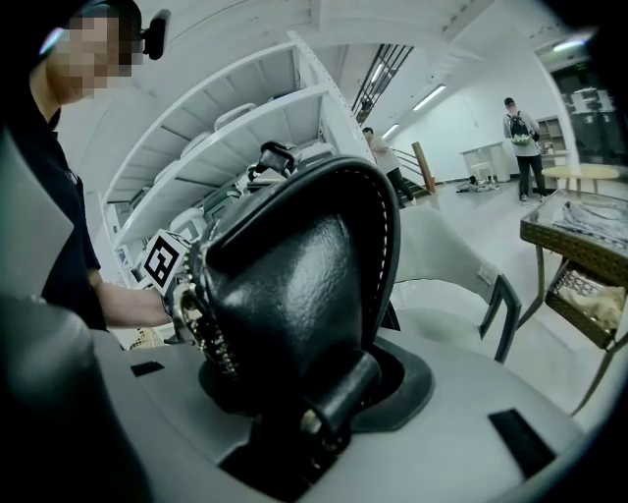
(1) please estimate depth for the bag seen at (x=294, y=295)
I need it in m. Round it.
Solution: 0.08 meters.
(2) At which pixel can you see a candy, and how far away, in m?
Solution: Not in frame.
